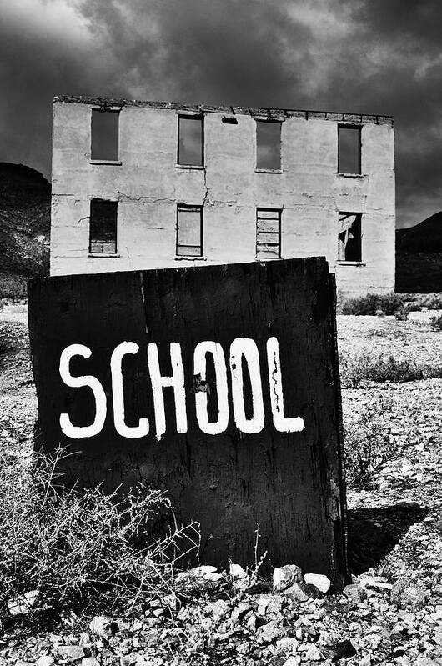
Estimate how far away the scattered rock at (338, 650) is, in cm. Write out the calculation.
Edges: (323, 655), (353, 646)
True span ≈ 10.4 cm
Apparent span = sqrt((353 - 323)^2 + (655 - 646)^2) = 31 px
Focal length ≈ 610 px
Distance from the camera = focal length * true span / apparent span = 610 * 10.4 / 31 = 204.6 cm
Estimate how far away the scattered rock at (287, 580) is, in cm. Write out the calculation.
Edges: (272, 578), (303, 578)
True span ≈ 12.5 cm
Apparent span = 303 - 272 = 31 px
Distance from the camera = focal length * true span / apparent span = 610 * 12.5 / 31 = 246.0 cm
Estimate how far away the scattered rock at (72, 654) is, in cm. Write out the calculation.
Edges: (56, 652), (86, 655)
True span ≈ 9.7 cm
Apparent span = sqrt((86 - 56)^2 + (655 - 652)^2) = 30 px
Distance from the camera = focal length * true span / apparent span = 610 * 9.7 / 30 = 197.2 cm
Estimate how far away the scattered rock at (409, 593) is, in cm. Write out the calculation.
Edges: (390, 595), (429, 595)
True span ≈ 15.0 cm
Apparent span = 429 - 390 = 39 px
Distance from the camera = focal length * true span / apparent span = 610 * 15.0 / 39 = 234.6 cm
